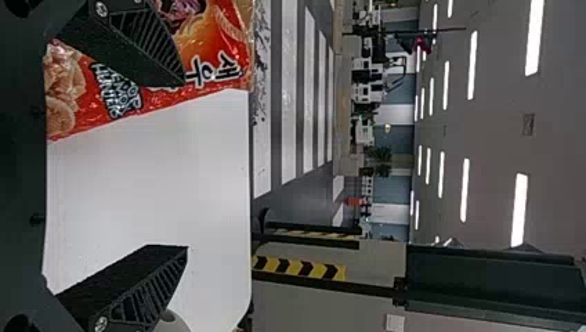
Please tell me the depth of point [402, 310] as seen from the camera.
7.0 feet

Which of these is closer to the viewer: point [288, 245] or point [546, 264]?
point [546, 264]

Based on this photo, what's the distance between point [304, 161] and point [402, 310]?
7.7 feet

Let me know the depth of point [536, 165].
10.7 feet

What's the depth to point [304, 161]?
13.5 feet

